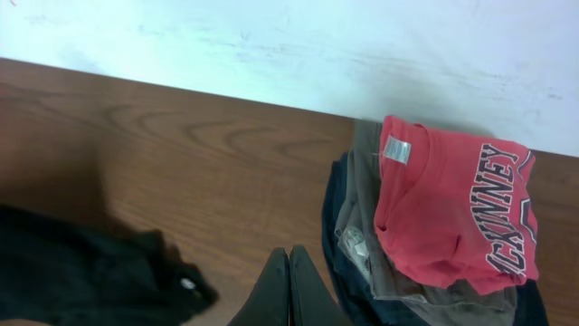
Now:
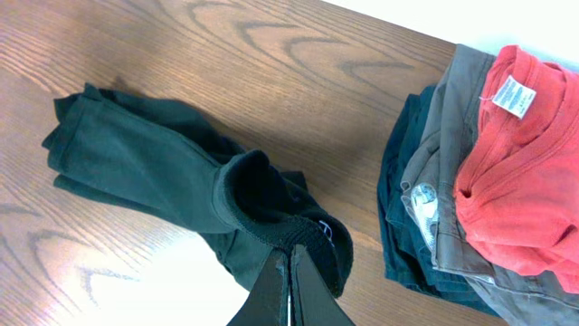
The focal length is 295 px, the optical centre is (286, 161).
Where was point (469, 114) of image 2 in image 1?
[375, 169]
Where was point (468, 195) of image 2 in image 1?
[384, 229]
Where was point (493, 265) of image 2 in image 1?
[423, 286]
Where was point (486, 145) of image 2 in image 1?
[388, 188]
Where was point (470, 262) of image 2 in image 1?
[403, 286]
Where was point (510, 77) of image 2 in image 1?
[391, 136]
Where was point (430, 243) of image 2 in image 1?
[368, 278]
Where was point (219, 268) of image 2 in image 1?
out of view
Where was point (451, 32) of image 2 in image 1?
[353, 111]
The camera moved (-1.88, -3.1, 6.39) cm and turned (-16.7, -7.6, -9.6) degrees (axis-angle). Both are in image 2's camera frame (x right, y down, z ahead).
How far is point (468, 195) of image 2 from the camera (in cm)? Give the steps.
In image 1: (384, 229)
Lens distortion: small
With the camera's turn undone = (384, 229) rotated by (16.7, 7.6, 9.6) degrees = (420, 162)
Disparity in x = 420 - 468 = -48 px
Pixels from centre = 420 - 286 = 134 px
Depth = (focal length * move right - pixels from centre * move ahead) / disparity = (295 * (-1.88) - 134 * 6.39) / (-48) = (-554.6 - 856.26) / (-48) = -1410.86 / (-48) = 29.4 cm
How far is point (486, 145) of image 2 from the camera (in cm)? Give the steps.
In image 1: (388, 188)
Lens distortion: small
With the camera's turn undone = (388, 188) rotated by (16.7, 7.6, 9.6) degrees = (436, 122)
Disparity in x = 436 - 486 = -50 px
Pixels from centre = 436 - 286 = 150 px
Depth = (focal length * move right - pixels from centre * move ahead) / disparity = (295 * (-1.88) - 150 * 6.39) / (-50) = (-554.6 - 958.5) / (-50) = -1513.1 / (-50) = 30.3 cm
